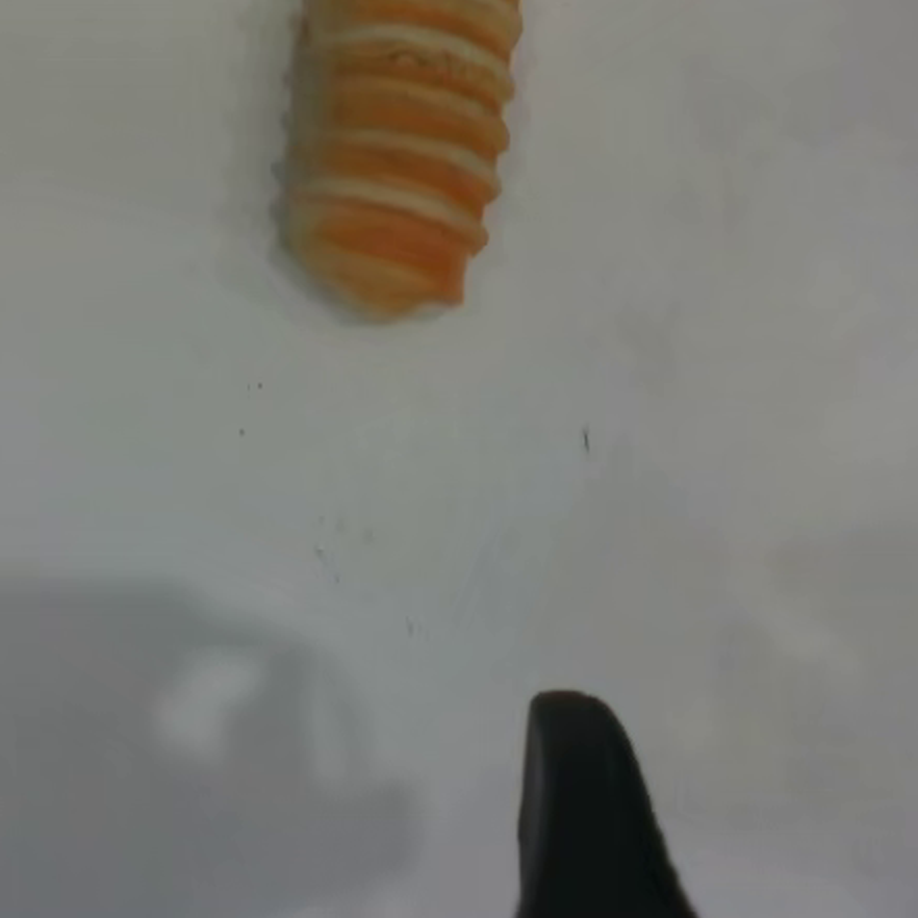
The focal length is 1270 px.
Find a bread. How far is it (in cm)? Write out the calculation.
Pixel: (404, 84)
Edges: (292, 134), (500, 153)
Apparent size = sqrt((500 - 292)^2 + (153 - 134)^2) = 209 px
Physical size ≈ 6.0 cm
Depth = focal length * physical size / apparent size = 1270 * 6.0 / 209 = 36.5 cm
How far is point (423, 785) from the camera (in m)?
0.373
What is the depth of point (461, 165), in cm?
35.8
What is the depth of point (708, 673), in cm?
39.3
